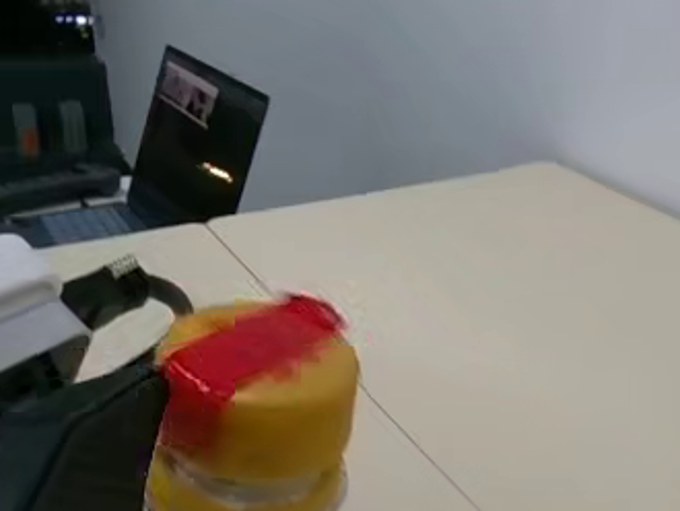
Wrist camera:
Estimate how far from the lens the point at 186,336 is.
4.4in
Based on this photo, what's the distance between the point at 433,439 and the cap near 252,384?
13.6in
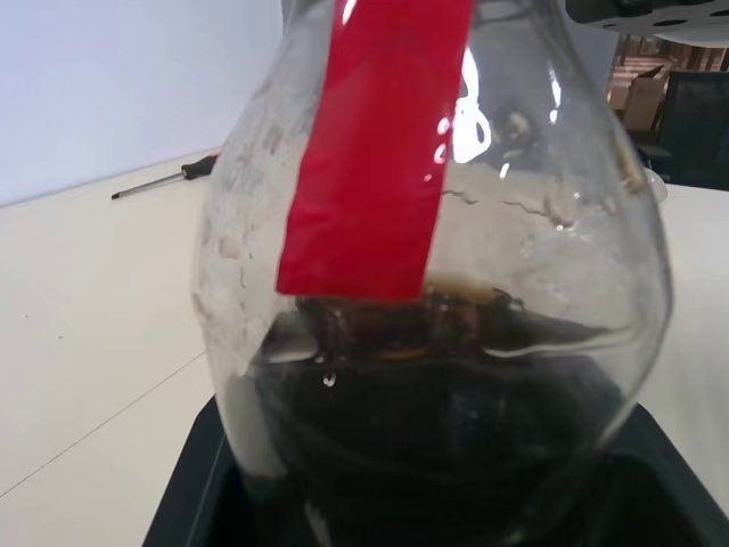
Estimate how far from the lens the point at 213,484 is.
2.4in
Based on this photo, what's the distance between the point at 213,484 and the point at 122,438?
7.8in
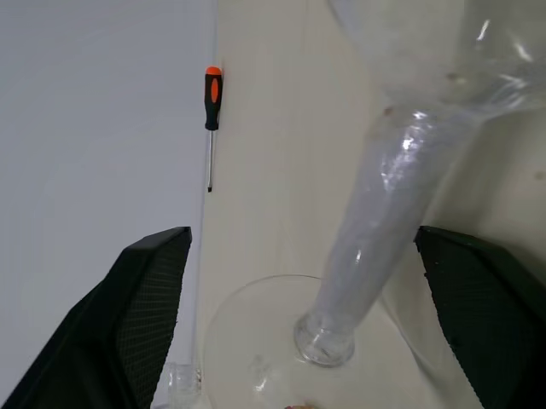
Estimate how far from the lens the point at 216,108 is.
18.1in
Based on this photo, what's the distance between the point at 217,152 and the point at 173,268?
16.4in
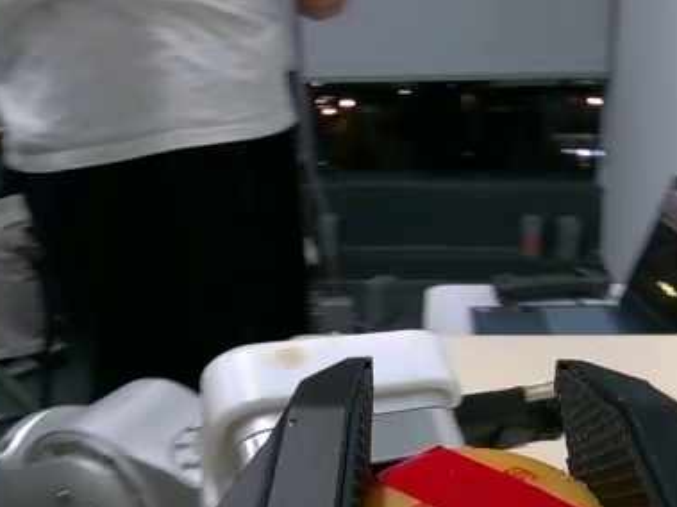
Estimate how far from the lens the point at 334,440 is.
2.9in
Based on this photo, what's the distance between the point at 293,418 and the point at 74,104?
34.7in
